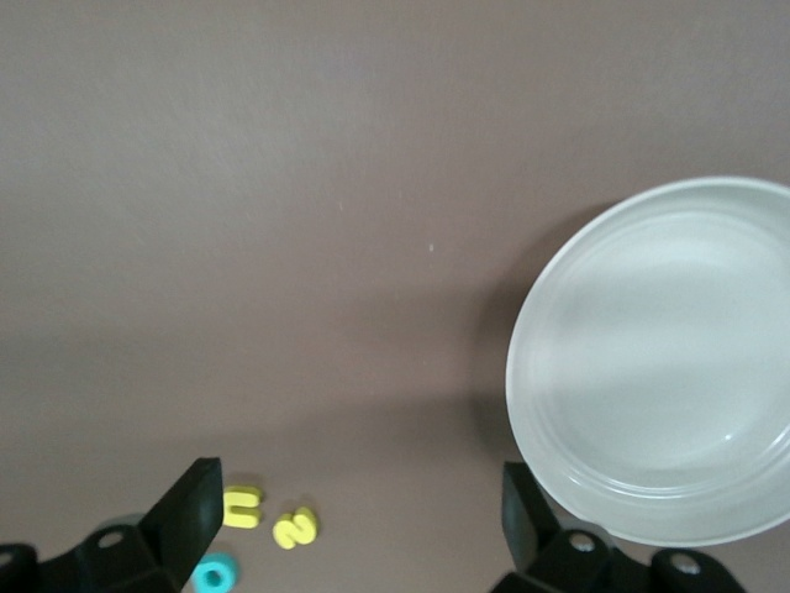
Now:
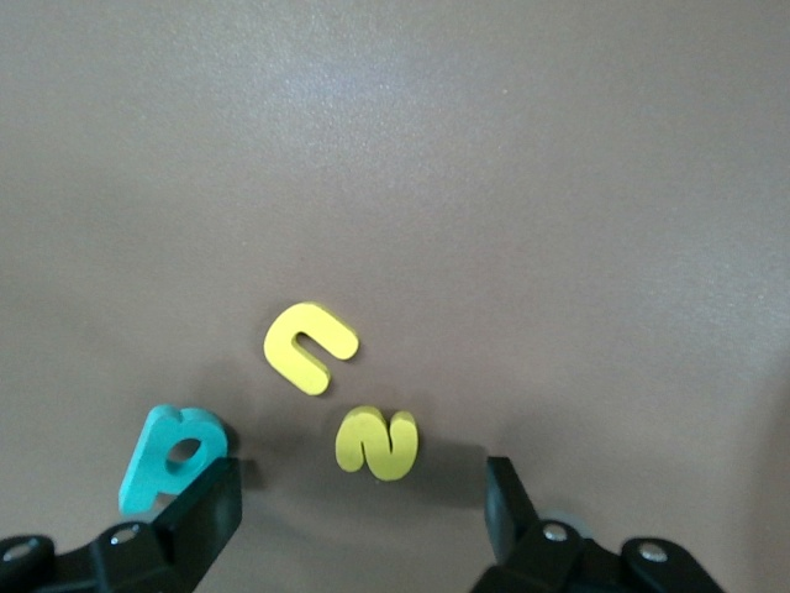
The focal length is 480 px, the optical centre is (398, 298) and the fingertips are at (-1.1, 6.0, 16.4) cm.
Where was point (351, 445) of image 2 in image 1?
[282, 538]
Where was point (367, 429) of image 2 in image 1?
[285, 527]
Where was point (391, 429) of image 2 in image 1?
[295, 521]
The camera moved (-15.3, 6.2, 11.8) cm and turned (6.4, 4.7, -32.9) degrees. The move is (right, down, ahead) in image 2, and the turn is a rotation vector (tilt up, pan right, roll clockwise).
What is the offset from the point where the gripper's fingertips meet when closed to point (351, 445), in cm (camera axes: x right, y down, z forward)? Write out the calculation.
In image 1: (282, 538)
Lens distortion: small
Without the rotation = (282, 538) rotated by (-6.4, -4.7, 32.9) degrees = (94, 491)
Shift in x = 94 − 351 = -257 px
Pixels from centre = 94 − 398 = -304 px
Depth = (focal length × move right − pixels from centre × move ahead) ÷ shift = (480 × (-15.3) − (-304) × 11.8) ÷ (-257) = (-7344 − (-3587.2)) ÷ (-257) = -3756.8 ÷ (-257) = 14.6 cm
Right of the camera = (x − centre x) × depth ÷ focal length = (351 − 398) × 14.6 ÷ 480 = -1.4 cm
Down from the camera = (y − centre y) × depth ÷ focal length = (445 − 298) × 14.6 ÷ 480 = 4.5 cm
Offset = (right, down, depth) − fingertips = (-1.4, 4.5, 14.6) − (-1.1, 6.0, 16.4) = (-0.3, -1.5, -1.8) cm
Between the fingers? maybe
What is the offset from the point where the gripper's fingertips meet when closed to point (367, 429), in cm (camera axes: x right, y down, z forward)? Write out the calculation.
In image 1: (285, 527)
Lens distortion: small
Without the rotation = (285, 527) rotated by (-6.4, -4.7, 32.9) degrees = (105, 482)
Shift in x = 105 − 367 = -262 px
Pixels from centre = 105 − 398 = -293 px
Depth = (focal length × move right − pixels from centre × move ahead) ÷ shift = (480 × (-15.3) − (-293) × 11.8) ÷ (-262) = (-7344 − (-3457.4)) ÷ (-262) = -3886.6 ÷ (-262) = 14.8 cm
Right of the camera = (x − centre x) × depth ÷ focal length = (367 − 398) × 14.8 ÷ 480 = -1.0 cm
Down from the camera = (y − centre y) × depth ÷ focal length = (429 − 298) × 14.8 ÷ 480 = 4.0 cm
Offset = (right, down, depth) − fingertips = (-1.0, 4.0, 14.8) − (-1.1, 6.0, 16.4) = (0.1, -2.0, -1.6) cm
Between the fingers? no
